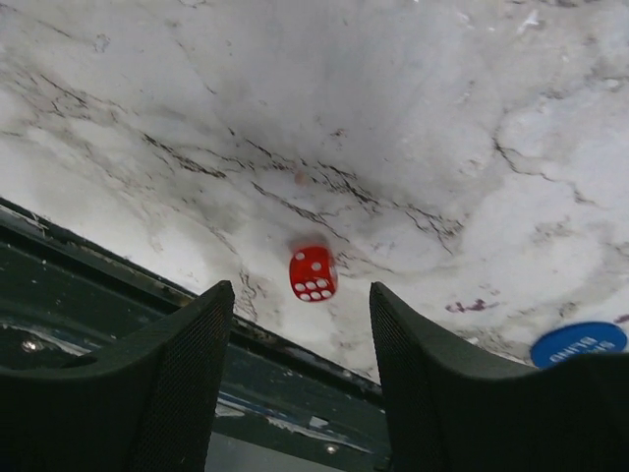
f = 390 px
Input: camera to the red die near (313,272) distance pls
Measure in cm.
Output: That's 16.0 centimetres.
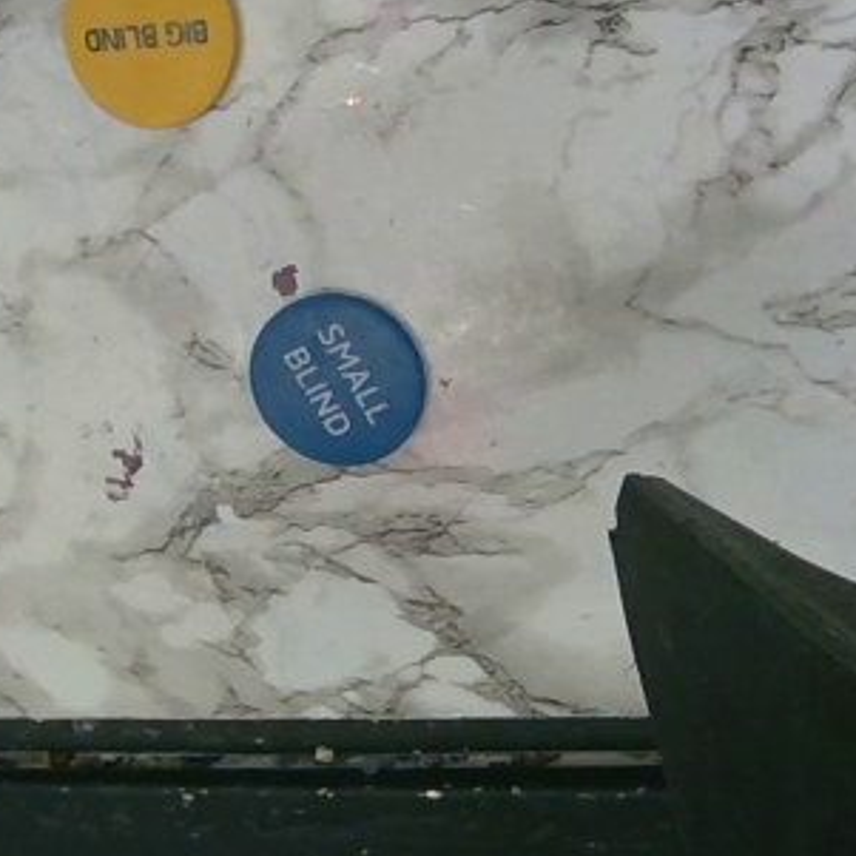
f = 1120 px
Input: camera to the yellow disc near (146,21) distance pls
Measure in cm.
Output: That's 28.1 centimetres.
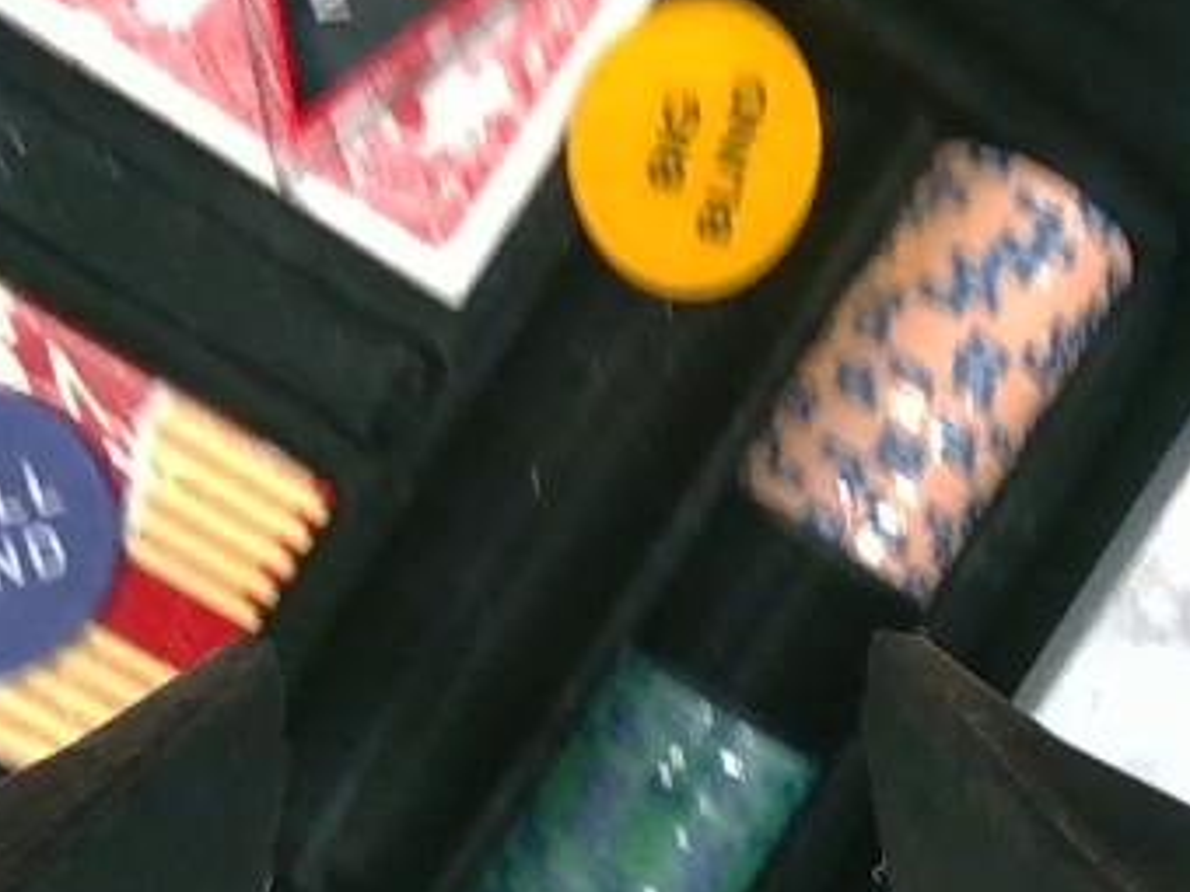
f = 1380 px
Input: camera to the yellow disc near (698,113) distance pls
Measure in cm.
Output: That's 23.1 centimetres.
